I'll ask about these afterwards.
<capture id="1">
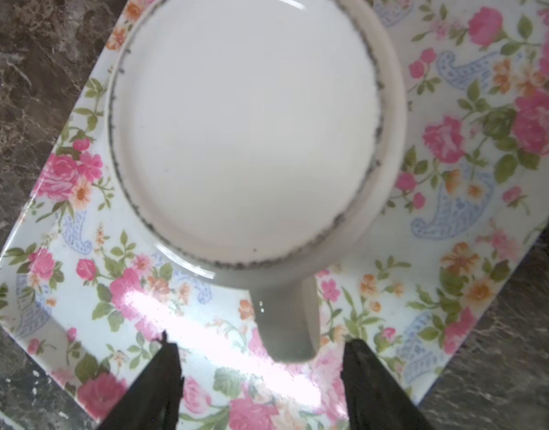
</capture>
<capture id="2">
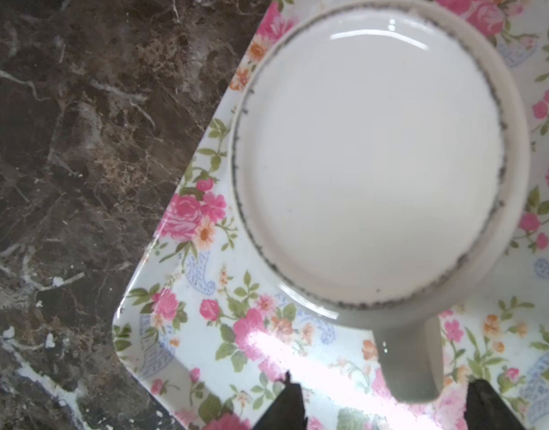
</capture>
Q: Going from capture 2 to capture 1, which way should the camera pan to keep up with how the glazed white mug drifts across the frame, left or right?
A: left
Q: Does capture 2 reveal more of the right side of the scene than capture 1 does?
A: no
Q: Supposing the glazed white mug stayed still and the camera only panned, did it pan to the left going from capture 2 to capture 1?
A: no
